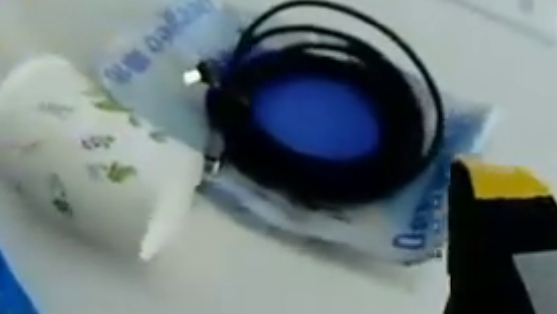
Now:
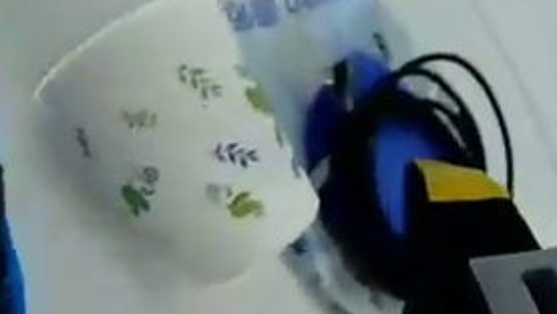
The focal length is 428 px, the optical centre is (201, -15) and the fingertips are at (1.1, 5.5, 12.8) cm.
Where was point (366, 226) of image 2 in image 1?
[279, 162]
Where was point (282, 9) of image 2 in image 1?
[148, 52]
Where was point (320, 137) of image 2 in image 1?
[213, 122]
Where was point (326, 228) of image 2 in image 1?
[254, 181]
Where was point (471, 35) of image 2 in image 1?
out of view
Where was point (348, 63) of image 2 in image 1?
[208, 59]
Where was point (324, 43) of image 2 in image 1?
[194, 58]
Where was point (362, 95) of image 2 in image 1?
[224, 72]
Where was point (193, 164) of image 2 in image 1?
[72, 159]
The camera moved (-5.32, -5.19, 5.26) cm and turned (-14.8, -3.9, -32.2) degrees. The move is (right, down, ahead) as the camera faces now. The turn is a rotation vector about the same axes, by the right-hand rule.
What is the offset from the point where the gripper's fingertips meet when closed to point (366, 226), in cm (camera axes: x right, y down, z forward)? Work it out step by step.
Match in image 1: (279, 162)
Lens distortion: too large to triangulate
Depth by eye ≈ 14.0 cm
Right of the camera ≈ 6.5 cm
Down from the camera ≈ 9.5 cm
From the fingertips = (right, down, depth) − fingertips = (6.5, 9.5, 14.0) − (1.1, 5.5, 12.8) = (5.4, 4.0, 1.2) cm
Between the fingers? no
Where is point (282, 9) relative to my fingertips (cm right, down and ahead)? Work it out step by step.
Match in image 1: (148, 52)
Lens distortion: small
Corrected for the turn = (148, 52) rotated by (14.8, 3.9, 32.2) degrees = (179, -84)
Disparity in x = 179 − 282 = -103 px
Pixels from centre = 179 − 201 = -22 px
Depth = (focal length × move right − pixels from centre × move ahead) / disparity = (428 × (-5.32) − (-22) × 5.26) / (-103) = (-2276.96 − (-115.72)) / (-103) = -2161.24 / (-103) = 21.0 cm
Right of the camera = (x − centre x) × depth / focal length = (282 − 201) × 21.0 / 428 = 4.0 cm
Down from the camera = (y − centre y) × depth / focal length = (9 − (-15)) × 21.0 / 428 = 1.2 cm
From the fingertips = (right, down, depth) − fingertips = (4.0, 1.2, 21.0) − (1.1, 5.5, 12.8) = (2.9, -4.3, 8.2) cm
Between the fingers? no
